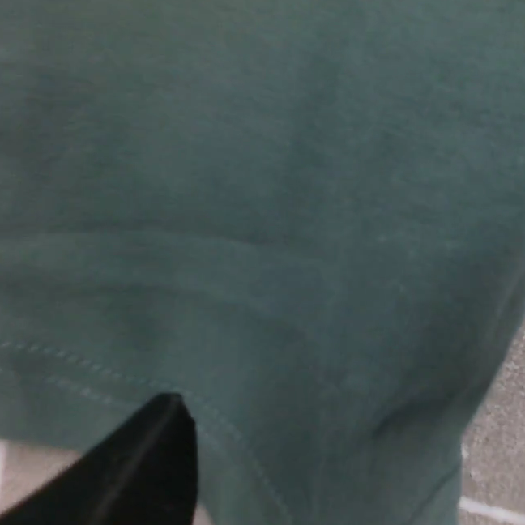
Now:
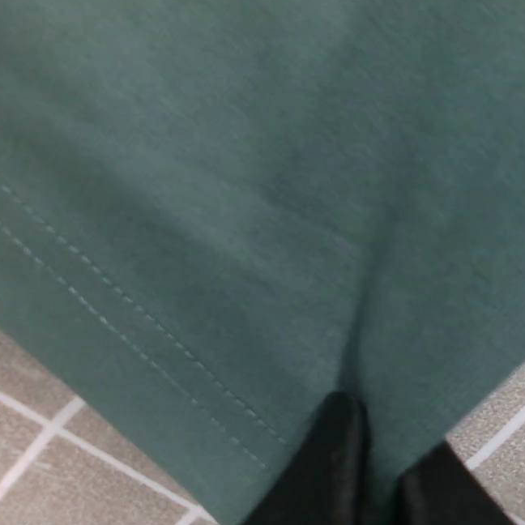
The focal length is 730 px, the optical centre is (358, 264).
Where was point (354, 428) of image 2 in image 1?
on the gripper
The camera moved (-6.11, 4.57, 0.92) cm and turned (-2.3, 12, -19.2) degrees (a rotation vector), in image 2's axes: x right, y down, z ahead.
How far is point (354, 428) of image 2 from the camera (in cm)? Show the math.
Same point in image 1: it moves with the camera, so can't triangulate
Depth by eye ≈ 10.0 cm
